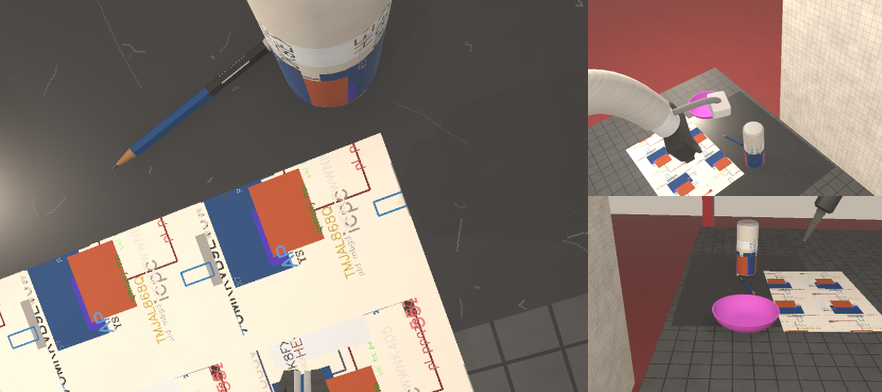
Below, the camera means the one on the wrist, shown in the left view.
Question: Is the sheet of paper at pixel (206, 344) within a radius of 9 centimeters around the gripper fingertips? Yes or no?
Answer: no

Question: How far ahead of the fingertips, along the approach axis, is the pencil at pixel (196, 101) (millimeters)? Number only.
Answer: 141

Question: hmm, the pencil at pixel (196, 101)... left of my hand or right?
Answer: left

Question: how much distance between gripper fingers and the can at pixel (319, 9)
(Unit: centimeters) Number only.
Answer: 11.3

